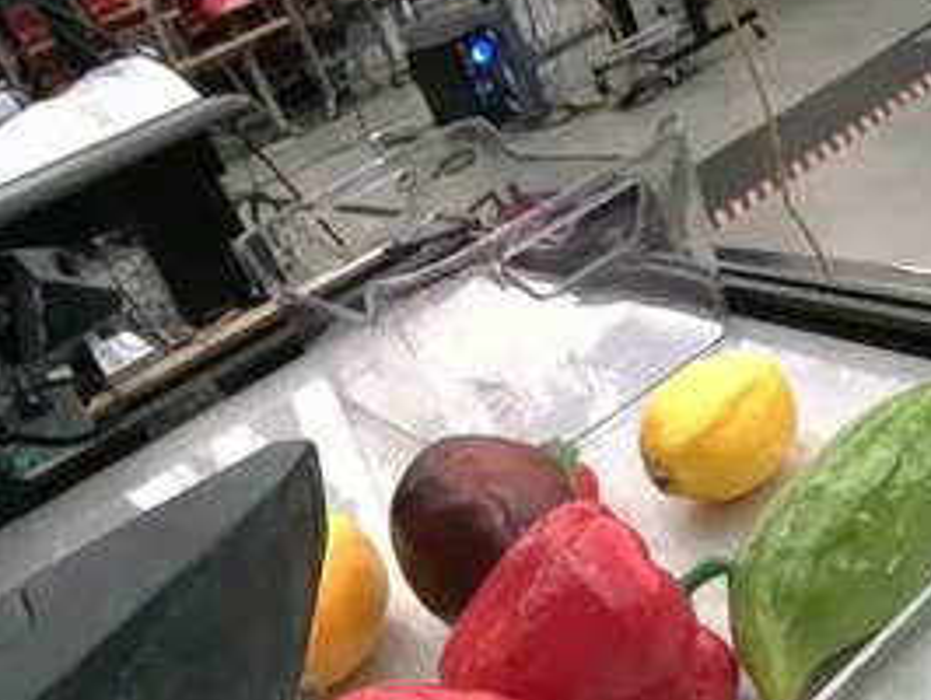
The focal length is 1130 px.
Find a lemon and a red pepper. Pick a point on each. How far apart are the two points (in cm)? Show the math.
Lemon: pixel (722, 404), depth ≈ 41.3 cm
Red pepper: pixel (575, 638), depth ≈ 30.6 cm
Difference in the image plane ≈ 7.6 cm
Depth difference = 41.3 - 30.6 = 10.7 cm
Straight-line distance = √(difference in the image plane² + depth difference²) = √(7.6² + 10.7²) = 13.1 cm
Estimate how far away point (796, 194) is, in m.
3.44
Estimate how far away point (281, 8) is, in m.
5.23
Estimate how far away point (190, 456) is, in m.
0.73
